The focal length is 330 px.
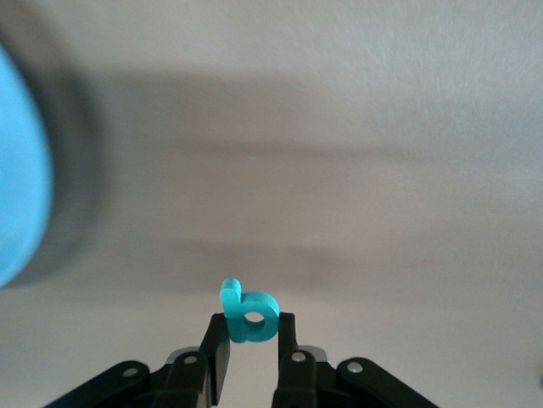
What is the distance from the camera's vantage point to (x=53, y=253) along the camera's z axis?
20.1 centimetres

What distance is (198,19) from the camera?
0.501 feet

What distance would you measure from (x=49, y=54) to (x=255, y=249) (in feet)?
0.477

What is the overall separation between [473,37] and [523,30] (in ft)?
0.072

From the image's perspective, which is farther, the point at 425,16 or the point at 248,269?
the point at 248,269

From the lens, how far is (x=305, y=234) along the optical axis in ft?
0.639

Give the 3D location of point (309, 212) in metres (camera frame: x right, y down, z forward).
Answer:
(0.020, 0.003, 0.190)

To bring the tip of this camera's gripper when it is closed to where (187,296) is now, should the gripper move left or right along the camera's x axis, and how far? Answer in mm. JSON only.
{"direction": "left", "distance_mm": 46}

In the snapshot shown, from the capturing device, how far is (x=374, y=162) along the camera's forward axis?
7.00 inches

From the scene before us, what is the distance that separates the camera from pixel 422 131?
0.562 ft

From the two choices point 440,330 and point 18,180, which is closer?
point 18,180

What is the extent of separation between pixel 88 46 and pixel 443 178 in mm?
195

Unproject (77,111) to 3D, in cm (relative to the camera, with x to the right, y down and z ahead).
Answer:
(-10.2, -5.0, 16.8)

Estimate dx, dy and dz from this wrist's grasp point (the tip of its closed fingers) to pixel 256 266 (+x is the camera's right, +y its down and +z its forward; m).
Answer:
(-0.001, -0.026, 0.040)

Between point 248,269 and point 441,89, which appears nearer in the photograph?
point 441,89

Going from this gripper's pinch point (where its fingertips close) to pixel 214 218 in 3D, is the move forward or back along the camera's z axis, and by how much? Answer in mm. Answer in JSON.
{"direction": "forward", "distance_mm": 28}

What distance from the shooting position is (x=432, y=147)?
174 millimetres

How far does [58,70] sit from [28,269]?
0.412 ft

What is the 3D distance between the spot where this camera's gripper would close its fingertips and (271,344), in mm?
72

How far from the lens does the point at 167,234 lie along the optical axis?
19.6 cm

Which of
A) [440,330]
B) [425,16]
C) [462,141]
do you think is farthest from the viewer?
[440,330]

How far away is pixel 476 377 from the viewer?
238 millimetres

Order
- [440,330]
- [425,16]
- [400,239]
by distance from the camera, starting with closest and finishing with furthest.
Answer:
1. [425,16]
2. [400,239]
3. [440,330]

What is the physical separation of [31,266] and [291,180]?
0.565ft

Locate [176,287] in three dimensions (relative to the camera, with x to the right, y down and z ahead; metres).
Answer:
(-0.063, 0.051, 0.211)

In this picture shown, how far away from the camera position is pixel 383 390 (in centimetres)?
9.7

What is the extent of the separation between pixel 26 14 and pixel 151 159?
3.30 inches
